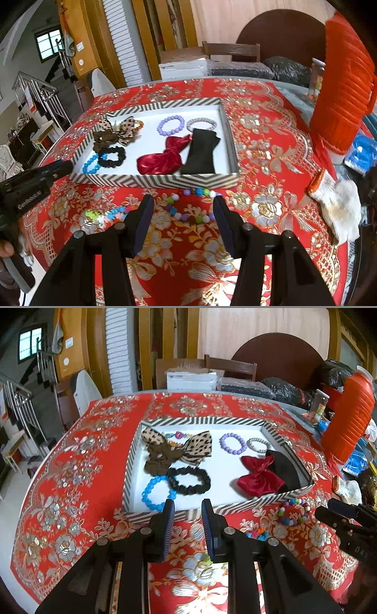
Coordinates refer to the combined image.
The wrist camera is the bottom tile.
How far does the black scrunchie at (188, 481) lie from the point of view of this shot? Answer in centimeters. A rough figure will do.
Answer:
About 24 cm from the camera.
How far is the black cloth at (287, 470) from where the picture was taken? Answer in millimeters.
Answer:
About 223 mm from the camera.
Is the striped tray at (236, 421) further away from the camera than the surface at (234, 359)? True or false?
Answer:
false
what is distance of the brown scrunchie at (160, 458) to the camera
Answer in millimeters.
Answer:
The brown scrunchie at (160, 458) sits about 240 mm away.
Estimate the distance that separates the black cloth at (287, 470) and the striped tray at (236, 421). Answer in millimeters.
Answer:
~182 mm
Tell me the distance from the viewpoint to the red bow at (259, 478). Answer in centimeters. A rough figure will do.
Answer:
Close to 23 cm.
